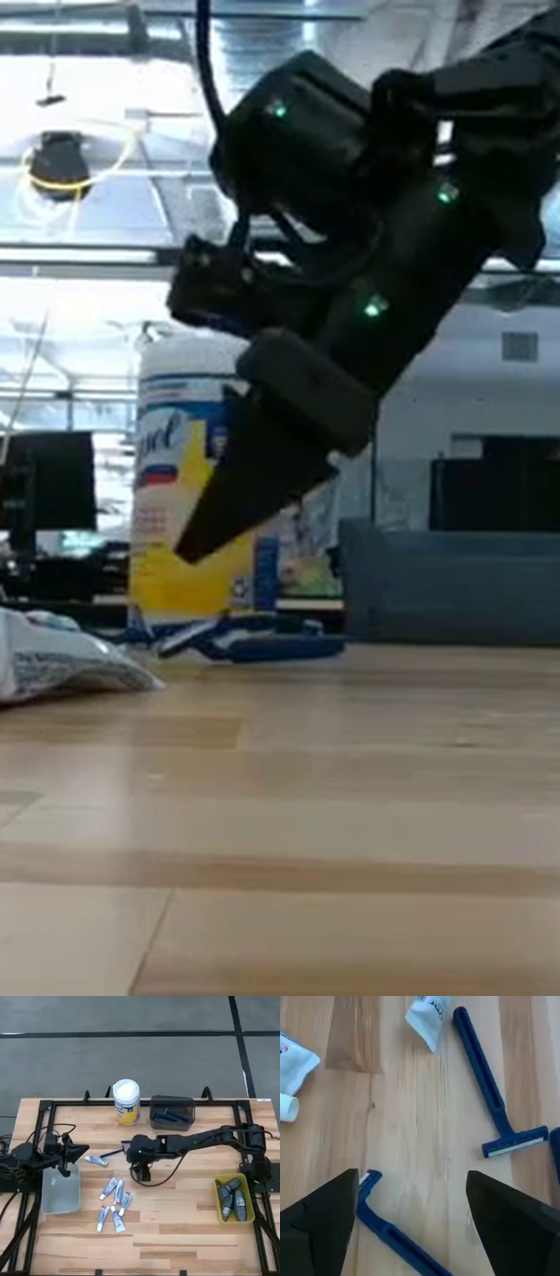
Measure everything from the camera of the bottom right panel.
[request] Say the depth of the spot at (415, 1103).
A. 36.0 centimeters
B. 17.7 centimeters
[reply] B
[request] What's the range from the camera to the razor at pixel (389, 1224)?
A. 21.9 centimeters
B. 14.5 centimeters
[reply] B
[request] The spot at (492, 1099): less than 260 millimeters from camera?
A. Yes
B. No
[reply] A
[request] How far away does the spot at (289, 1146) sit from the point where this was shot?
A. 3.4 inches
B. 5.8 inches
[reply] B
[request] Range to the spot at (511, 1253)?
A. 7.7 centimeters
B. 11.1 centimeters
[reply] A
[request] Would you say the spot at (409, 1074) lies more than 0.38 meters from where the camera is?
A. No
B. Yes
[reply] A
